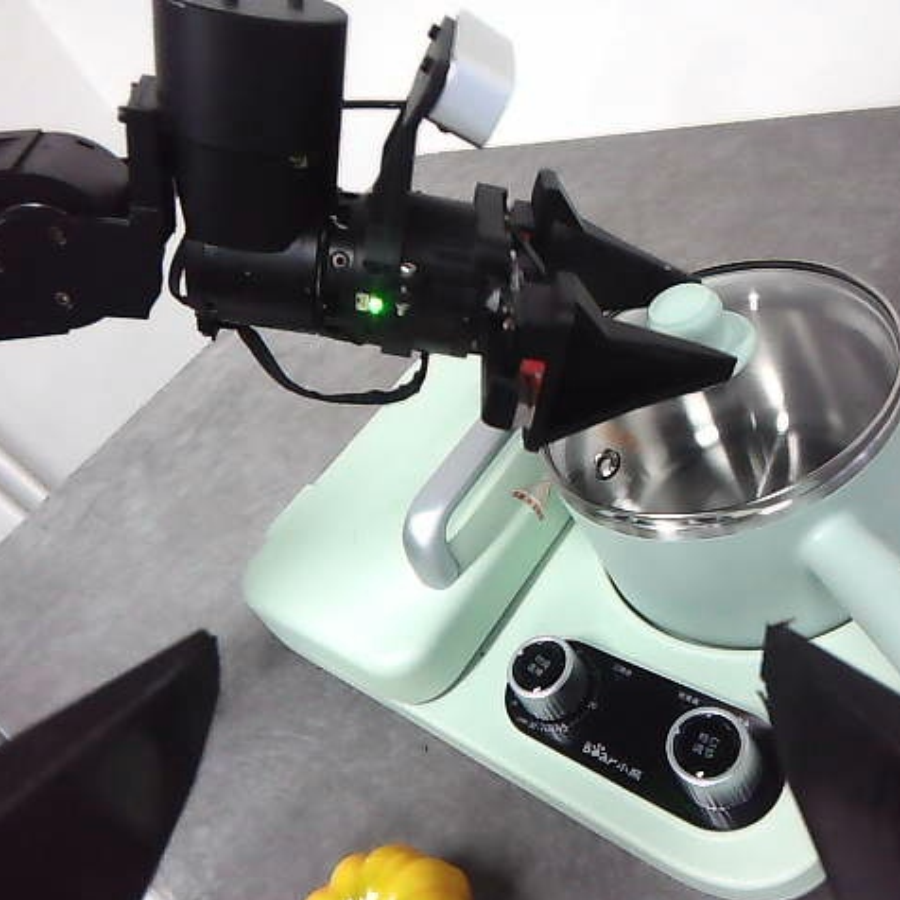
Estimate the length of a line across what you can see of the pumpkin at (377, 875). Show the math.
True size ~ 6.3 cm
Endpoints: (329, 875), (466, 875)
Size in pixels = 466 - 329 = 137 px
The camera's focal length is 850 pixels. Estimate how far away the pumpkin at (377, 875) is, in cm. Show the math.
Distance from the camera = focal length * true size / size in pixels = 850 * 6.3 / 137 = 39.1 cm
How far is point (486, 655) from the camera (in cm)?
43.0
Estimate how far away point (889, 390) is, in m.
0.328
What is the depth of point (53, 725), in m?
0.093
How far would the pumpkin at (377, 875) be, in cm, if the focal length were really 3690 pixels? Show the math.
Distance from the camera = focal length * true size / size in pixels = 3690 * 6.3 / 137 = 169.7 cm
